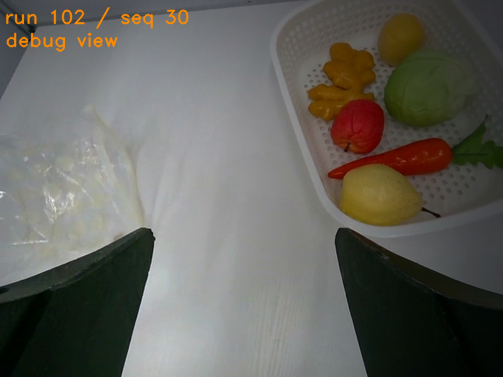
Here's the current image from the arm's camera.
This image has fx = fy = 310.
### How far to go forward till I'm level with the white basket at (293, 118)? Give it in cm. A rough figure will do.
23 cm.

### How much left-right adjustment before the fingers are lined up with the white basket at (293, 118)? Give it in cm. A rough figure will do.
Right: 6 cm.

